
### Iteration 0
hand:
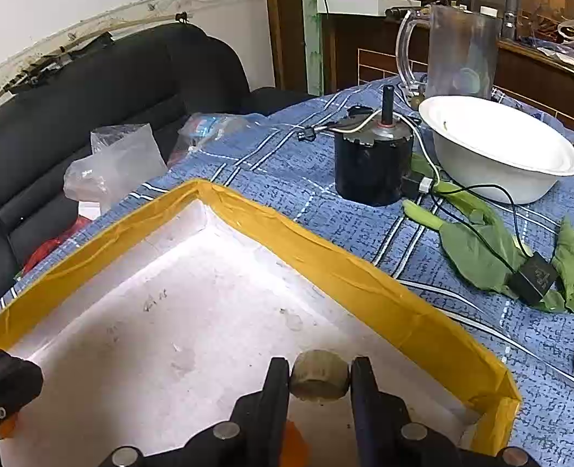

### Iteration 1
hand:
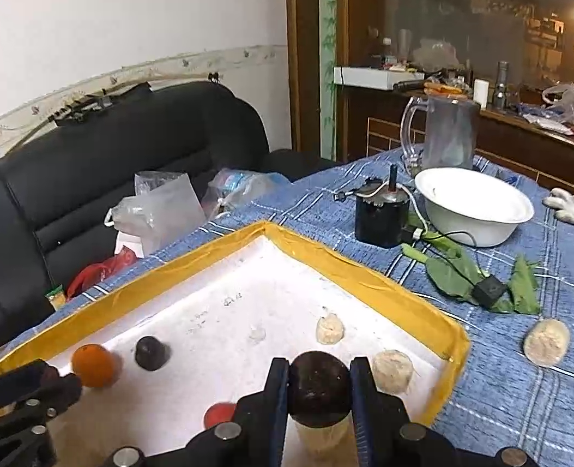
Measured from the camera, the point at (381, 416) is 7.4 cm away.
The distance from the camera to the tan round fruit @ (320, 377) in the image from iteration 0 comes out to 10.2 cm.
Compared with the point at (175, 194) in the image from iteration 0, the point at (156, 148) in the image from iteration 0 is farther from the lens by 39.6 cm.
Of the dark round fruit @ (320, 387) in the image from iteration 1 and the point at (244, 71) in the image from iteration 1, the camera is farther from the point at (244, 71) in the image from iteration 1.
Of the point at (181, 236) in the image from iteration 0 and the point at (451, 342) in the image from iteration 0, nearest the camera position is the point at (451, 342) in the image from iteration 0.
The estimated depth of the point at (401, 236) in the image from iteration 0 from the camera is 21.1 cm.
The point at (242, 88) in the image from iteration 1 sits 137.1 cm from the camera.
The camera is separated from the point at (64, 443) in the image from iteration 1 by 16.8 cm.
